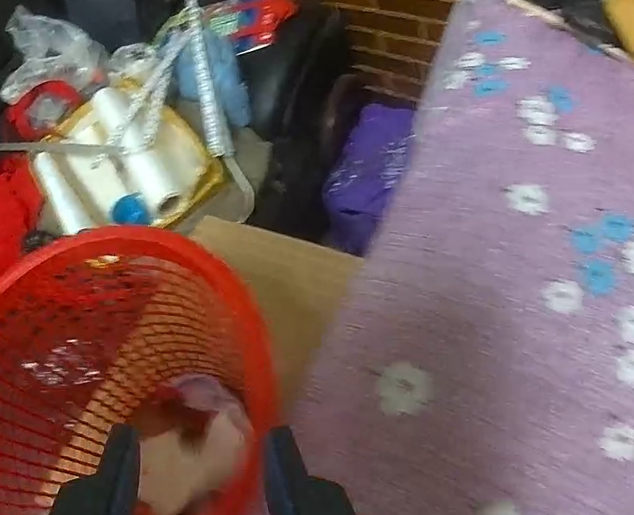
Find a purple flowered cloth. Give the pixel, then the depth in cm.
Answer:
(604, 319), 22.5 cm

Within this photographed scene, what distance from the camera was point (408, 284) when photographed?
0.831 feet

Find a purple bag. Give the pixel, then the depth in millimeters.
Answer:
(365,159), 986 millimeters

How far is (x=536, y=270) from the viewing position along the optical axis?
246 millimetres

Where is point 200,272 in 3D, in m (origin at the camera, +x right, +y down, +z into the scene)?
(-0.058, 0.007, 0.240)

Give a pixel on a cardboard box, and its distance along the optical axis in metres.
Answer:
(277, 271), 0.444 metres

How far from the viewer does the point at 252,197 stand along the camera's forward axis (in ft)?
2.303

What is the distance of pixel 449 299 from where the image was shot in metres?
0.244

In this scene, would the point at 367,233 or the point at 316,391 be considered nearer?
the point at 316,391

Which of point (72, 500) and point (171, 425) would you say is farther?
point (171, 425)

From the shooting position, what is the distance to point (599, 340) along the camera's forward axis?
8.64 inches

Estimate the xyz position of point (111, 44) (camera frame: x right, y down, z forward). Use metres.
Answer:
(-0.401, -0.461, 0.895)

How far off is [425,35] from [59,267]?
83.9cm

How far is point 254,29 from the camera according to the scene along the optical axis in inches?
33.22

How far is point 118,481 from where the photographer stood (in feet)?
0.275

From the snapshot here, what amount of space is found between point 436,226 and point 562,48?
23.0 centimetres

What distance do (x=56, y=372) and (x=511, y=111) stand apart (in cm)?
36.6

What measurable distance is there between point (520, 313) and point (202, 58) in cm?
77.0

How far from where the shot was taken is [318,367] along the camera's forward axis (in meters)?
0.240

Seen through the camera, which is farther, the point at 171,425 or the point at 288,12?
the point at 288,12
